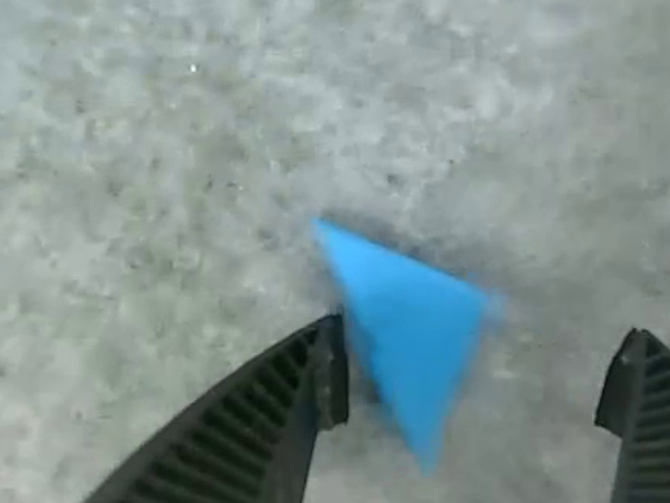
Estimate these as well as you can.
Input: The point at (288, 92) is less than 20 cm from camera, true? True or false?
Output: True
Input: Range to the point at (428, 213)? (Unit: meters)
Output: 0.136 m
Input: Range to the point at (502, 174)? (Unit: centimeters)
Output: 13.7 cm
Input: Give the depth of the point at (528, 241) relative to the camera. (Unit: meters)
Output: 0.140 m
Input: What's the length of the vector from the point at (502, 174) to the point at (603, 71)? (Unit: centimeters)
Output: 2.9 cm
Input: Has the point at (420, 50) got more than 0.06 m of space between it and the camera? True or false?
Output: True
